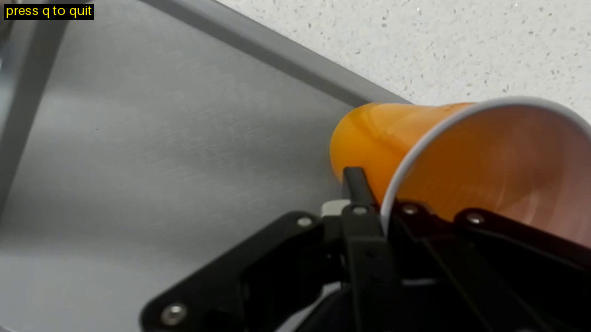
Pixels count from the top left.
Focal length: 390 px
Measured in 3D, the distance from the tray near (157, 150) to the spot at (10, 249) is 13 cm.
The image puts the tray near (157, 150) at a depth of 27 cm.
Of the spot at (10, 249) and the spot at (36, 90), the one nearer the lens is the spot at (36, 90).
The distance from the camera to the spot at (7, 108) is 24 cm.
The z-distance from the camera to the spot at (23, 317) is 30 cm.
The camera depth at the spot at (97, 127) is 26 cm.
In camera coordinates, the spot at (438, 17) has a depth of 25 cm.
